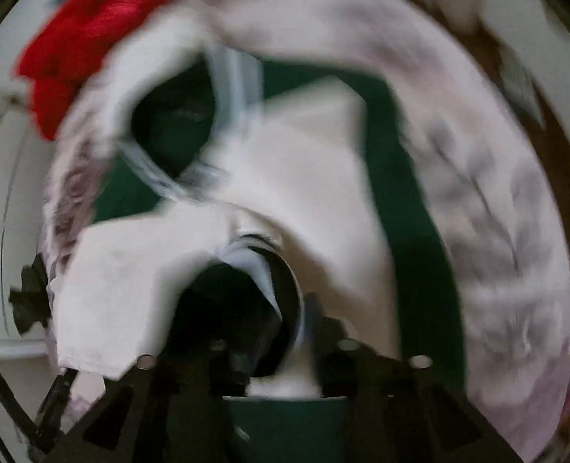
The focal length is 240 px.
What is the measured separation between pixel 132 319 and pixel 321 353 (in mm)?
192

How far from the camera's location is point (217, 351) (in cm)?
7.8

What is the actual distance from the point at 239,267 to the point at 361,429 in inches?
4.47

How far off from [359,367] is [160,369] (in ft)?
0.222

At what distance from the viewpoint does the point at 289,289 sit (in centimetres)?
12.4

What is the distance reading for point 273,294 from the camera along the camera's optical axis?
12.3cm

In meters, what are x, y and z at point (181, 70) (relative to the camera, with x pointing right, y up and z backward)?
(-0.107, 0.168, -0.186)

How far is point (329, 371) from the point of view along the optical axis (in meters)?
0.072

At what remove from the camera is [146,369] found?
2.39 inches

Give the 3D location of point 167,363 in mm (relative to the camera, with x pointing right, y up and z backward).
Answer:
(-42, -47, -67)

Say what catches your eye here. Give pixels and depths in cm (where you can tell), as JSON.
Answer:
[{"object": "striped sleeve cuff", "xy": [260, 281], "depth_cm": 13.0}, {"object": "jacket", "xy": [410, 216]}]

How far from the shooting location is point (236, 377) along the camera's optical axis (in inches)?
2.80

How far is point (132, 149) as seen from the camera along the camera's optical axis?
19.4 centimetres

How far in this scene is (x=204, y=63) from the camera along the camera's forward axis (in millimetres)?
180

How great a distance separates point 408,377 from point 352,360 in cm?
2.2
